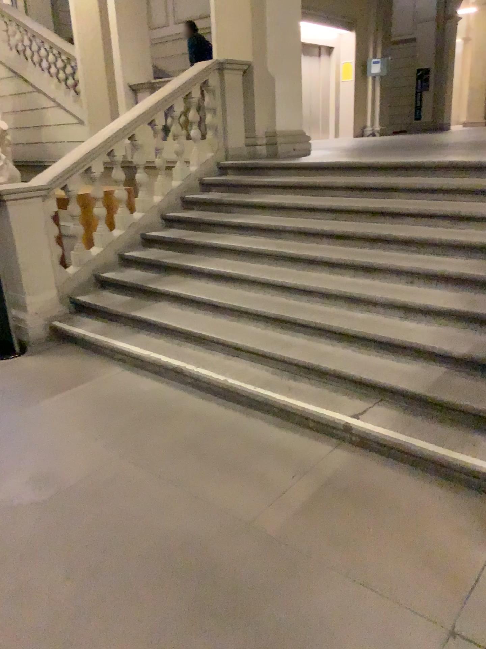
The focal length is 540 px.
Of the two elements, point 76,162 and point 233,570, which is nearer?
point 233,570

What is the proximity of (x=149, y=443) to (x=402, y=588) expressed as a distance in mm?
1544

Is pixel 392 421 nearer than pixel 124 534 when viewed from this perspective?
No

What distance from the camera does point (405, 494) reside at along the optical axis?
251cm

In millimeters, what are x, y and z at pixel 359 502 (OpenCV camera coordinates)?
(542, 850, 2475)

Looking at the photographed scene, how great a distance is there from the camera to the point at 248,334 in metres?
3.81

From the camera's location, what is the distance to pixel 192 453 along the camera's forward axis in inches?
115

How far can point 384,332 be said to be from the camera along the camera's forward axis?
10.7 feet

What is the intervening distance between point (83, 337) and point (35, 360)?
16.2 inches

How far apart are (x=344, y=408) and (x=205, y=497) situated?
0.99 meters

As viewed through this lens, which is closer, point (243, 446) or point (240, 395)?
point (243, 446)

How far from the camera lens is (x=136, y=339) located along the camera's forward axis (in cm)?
414

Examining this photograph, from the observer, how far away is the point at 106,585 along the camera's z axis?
2.08m

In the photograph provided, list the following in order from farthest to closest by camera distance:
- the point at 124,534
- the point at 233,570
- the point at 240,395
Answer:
the point at 240,395 → the point at 124,534 → the point at 233,570

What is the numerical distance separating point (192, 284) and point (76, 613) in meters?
2.81

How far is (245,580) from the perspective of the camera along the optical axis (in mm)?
2068

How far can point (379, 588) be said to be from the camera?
201 cm

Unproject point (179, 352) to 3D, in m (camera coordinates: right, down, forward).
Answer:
(-0.45, 0.25, 3.89)

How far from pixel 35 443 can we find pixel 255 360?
1.51 metres

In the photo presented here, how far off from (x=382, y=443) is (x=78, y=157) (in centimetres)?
369

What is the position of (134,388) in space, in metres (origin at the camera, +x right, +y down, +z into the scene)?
(-0.75, 0.49, 3.71)

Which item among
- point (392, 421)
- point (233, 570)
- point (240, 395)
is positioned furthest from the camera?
point (240, 395)

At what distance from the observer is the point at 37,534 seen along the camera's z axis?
7.75ft
